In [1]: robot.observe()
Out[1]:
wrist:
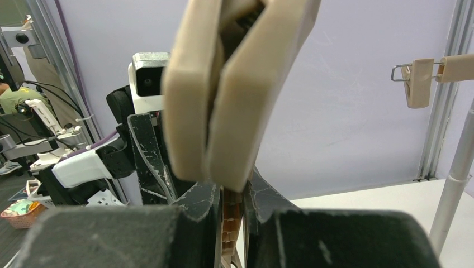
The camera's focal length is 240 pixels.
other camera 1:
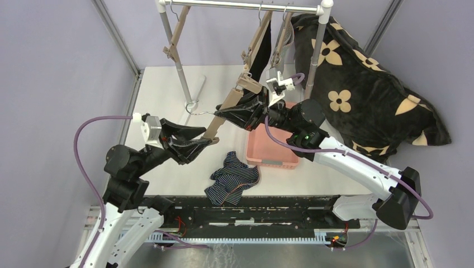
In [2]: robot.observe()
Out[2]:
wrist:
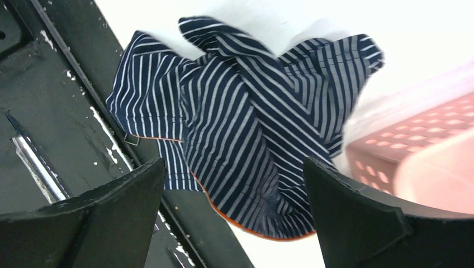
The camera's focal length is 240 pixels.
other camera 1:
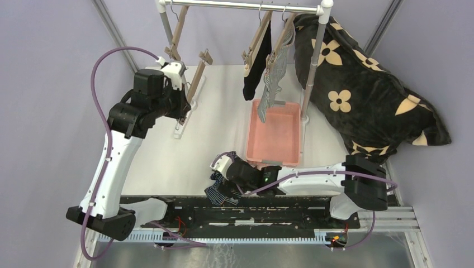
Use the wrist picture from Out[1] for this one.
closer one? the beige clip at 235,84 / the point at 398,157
The beige clip at 235,84.
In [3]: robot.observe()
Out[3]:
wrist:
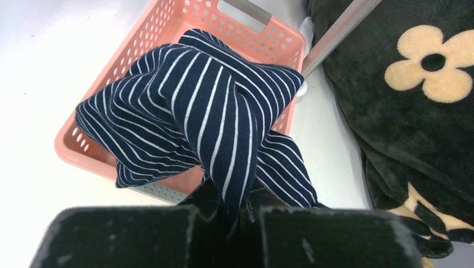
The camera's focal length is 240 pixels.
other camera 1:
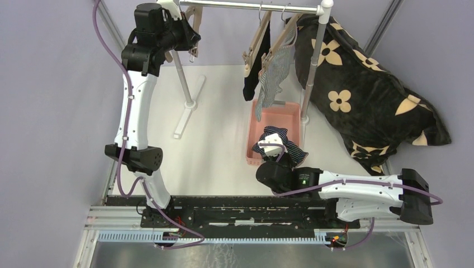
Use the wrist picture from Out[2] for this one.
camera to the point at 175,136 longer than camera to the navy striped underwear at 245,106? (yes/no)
Yes.
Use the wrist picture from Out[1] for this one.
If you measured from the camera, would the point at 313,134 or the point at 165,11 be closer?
The point at 165,11.
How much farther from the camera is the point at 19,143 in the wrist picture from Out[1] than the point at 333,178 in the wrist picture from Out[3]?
0.269 m.
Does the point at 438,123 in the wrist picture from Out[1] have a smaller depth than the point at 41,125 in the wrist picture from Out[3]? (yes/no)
No.
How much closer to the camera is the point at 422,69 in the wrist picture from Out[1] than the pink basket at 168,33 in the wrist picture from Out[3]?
0.120 m.
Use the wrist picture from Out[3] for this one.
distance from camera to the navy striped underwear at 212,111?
About 0.097 m.
